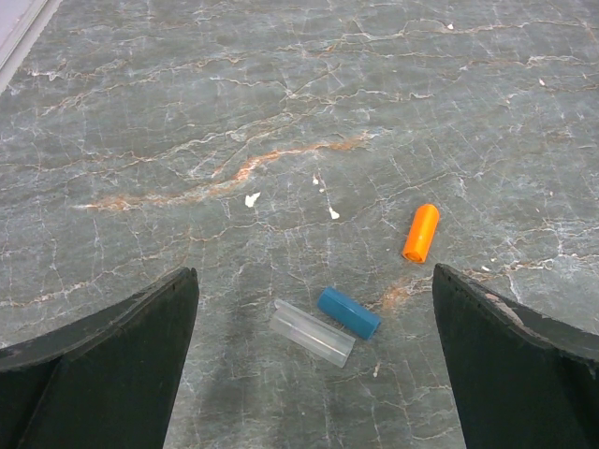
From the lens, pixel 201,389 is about 7.3 inches away.
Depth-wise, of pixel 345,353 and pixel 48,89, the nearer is pixel 345,353.
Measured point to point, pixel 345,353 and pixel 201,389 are 2.7 inches apart.
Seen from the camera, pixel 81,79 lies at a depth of 11.2 inches.
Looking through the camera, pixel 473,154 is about 9.5 inches away.
